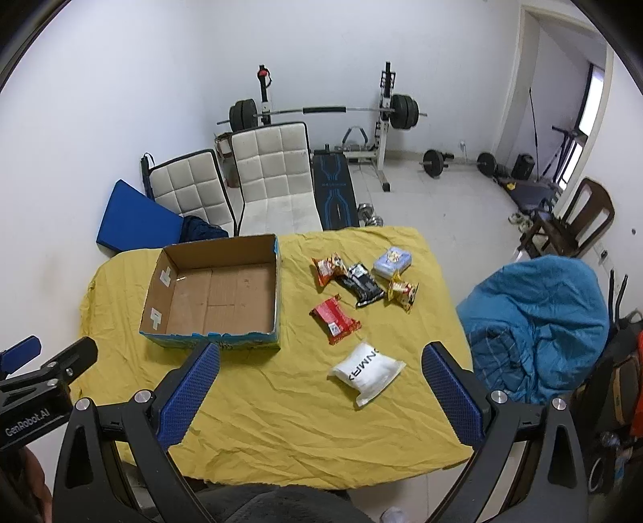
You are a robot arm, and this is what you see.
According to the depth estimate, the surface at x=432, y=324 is 0.55m from the camera.
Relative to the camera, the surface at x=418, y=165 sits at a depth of 2.28m.
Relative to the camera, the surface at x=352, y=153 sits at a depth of 2.13m.
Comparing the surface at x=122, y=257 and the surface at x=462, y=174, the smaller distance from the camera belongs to the surface at x=122, y=257.
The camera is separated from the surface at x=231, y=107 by 1.53m.
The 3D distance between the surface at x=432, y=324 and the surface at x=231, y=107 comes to 1.93m.
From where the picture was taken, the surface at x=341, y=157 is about 1.96m away.
